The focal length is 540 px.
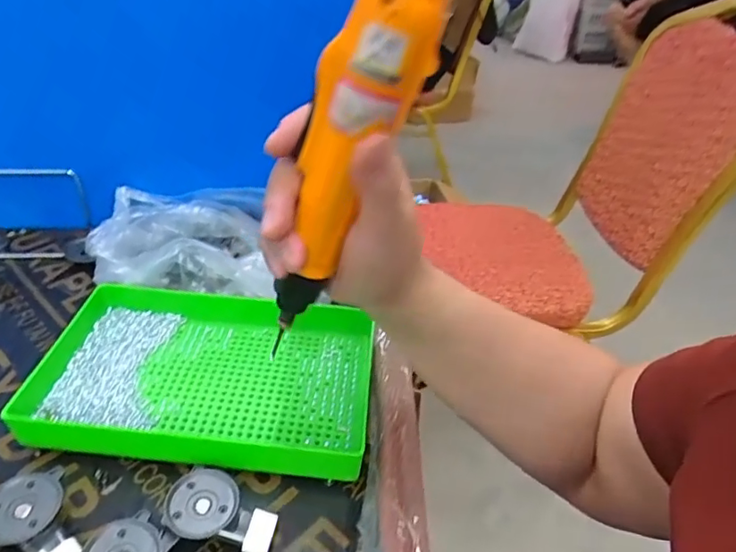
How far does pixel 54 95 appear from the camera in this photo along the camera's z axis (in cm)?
51.2

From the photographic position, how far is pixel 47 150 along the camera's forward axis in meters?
0.549

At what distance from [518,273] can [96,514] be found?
2.859ft

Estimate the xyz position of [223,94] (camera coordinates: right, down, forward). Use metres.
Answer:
(-0.126, -0.158, 0.467)

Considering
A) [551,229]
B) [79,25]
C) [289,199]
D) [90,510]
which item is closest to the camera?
[289,199]

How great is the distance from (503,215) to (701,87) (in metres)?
0.443

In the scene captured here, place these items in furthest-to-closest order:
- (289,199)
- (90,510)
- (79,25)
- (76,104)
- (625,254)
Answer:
1. (625,254)
2. (76,104)
3. (79,25)
4. (90,510)
5. (289,199)

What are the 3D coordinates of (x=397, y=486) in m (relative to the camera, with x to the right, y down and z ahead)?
(0.020, 0.141, 0.365)

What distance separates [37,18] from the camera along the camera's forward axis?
0.461 m

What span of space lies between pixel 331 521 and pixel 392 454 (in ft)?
0.212

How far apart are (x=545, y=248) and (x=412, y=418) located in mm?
856

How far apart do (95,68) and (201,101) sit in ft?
0.345

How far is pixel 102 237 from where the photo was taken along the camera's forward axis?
48.7cm

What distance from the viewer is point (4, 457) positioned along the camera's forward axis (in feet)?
1.217

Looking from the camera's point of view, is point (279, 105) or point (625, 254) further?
point (625, 254)

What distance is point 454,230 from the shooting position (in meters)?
1.157

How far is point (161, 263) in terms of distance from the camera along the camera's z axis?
463mm

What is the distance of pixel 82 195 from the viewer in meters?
0.571

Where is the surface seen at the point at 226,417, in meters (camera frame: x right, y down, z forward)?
(-0.105, 0.105, 0.398)

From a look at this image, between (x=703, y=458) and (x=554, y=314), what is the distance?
0.769 meters

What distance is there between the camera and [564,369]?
377 millimetres

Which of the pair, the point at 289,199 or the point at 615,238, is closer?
the point at 289,199
